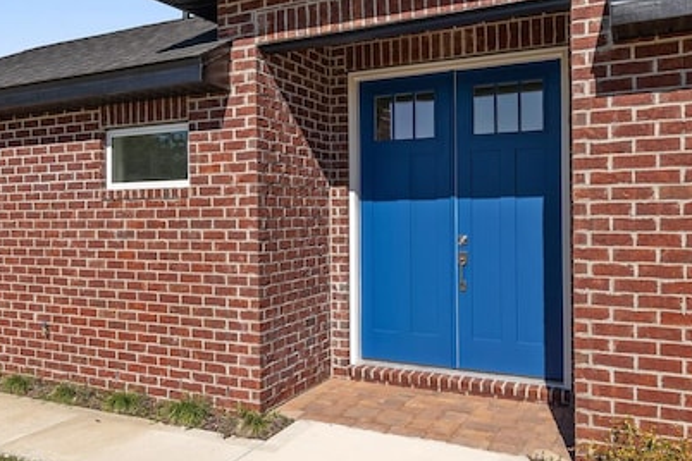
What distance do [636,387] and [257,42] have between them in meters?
3.52

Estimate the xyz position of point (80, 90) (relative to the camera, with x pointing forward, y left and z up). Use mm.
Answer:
(5171, 2327, 1228)

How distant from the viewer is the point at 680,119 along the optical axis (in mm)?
3628

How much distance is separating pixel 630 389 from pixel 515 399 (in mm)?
1583

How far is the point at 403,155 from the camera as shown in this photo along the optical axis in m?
5.82

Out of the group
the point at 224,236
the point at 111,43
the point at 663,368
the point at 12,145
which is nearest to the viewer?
the point at 663,368

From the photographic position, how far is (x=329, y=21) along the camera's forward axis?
4591 millimetres

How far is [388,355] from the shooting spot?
19.5 feet

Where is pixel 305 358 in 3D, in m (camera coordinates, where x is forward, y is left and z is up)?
(5.53, 0.37, -1.13)

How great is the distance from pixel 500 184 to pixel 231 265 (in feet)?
7.84

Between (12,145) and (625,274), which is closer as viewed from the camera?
(625,274)

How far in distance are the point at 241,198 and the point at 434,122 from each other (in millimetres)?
1973

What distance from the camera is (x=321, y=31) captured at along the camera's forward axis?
15.1 feet

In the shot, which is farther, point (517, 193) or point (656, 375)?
point (517, 193)

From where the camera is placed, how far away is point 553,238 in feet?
17.4

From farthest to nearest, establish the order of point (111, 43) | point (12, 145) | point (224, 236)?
1. point (111, 43)
2. point (12, 145)
3. point (224, 236)

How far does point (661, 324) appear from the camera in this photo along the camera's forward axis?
373cm

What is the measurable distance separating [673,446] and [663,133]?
5.53ft

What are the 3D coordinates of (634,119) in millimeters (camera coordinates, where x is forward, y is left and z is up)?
(3724, -1633, 640)

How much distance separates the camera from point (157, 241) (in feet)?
17.0

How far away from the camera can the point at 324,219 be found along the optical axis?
5.87m

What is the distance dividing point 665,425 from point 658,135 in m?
1.64
